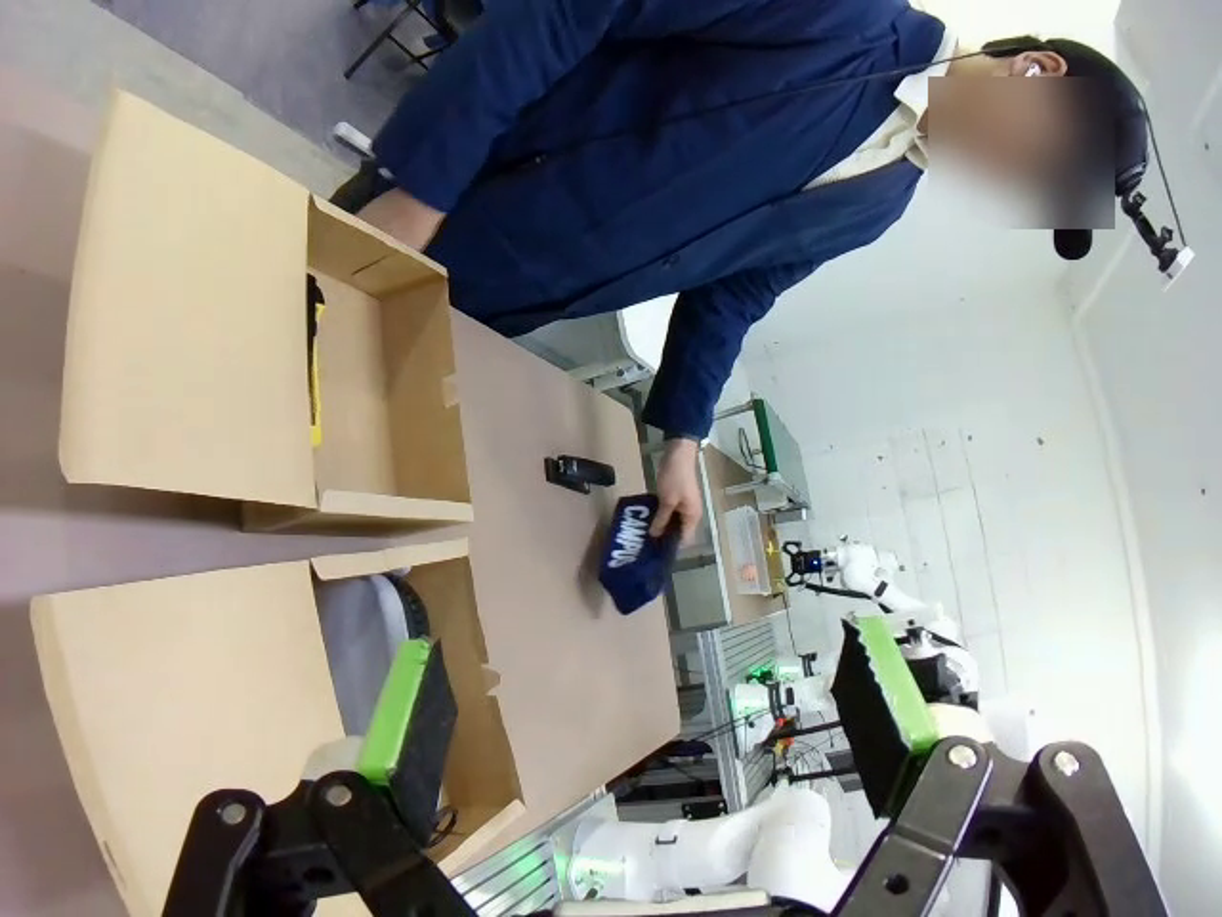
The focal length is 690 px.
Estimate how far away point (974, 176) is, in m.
0.581
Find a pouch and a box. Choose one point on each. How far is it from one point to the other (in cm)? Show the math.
Pouch: pixel (636, 551), depth ≈ 97.1 cm
Box: pixel (189, 327), depth ≈ 34.5 cm
Difference in the image plane ≈ 34.3 cm
Depth difference = 97.1 − 34.5 = 62.6 cm
Distance = √(difference in the image plane² + depth difference²) = √(34.3² + 62.6²) = 71.4 cm
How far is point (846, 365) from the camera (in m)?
3.529
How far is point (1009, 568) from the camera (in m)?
3.071
